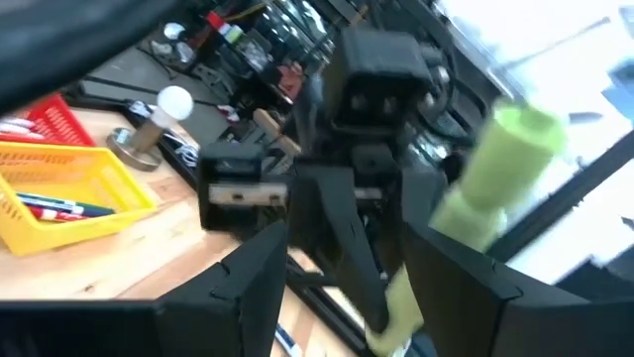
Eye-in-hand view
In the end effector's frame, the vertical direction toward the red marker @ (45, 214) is down.
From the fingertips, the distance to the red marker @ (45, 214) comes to 0.391 m.
